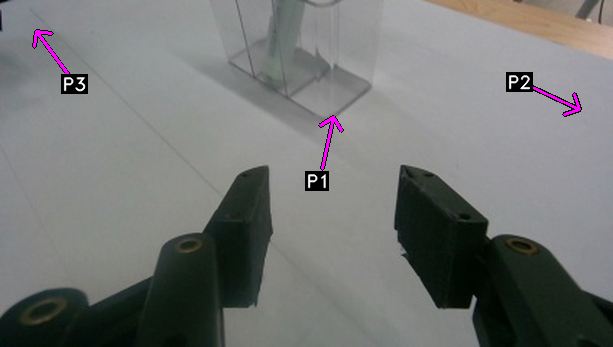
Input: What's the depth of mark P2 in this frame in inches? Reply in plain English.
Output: The camera is separated from mark P2 by 9.0 inches.
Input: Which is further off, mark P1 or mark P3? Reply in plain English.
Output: Of the two, mark P1 and mark P3, the farther is mark P3.
